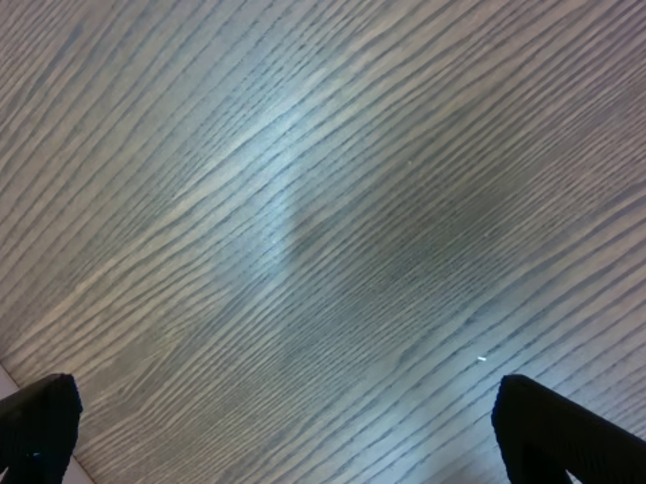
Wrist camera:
1. Find the distance between the spot at pixel x=170, y=412 and the camera. [centimeters] Number only.
29.4
2. How far is the spot at pixel x=268, y=94 from the spot at pixel x=497, y=421? [centimeters] Number only.
21.4
3. what depth is the spot at pixel x=469, y=285 at
[centimeters] Number only.
27.0
4. Is it the case that the spot at pixel x=427, y=390 is closer to the camera than the spot at pixel x=497, y=421?
Nope.
5. Check: the spot at pixel x=268, y=94 nearer than 50cm to camera?
Yep.
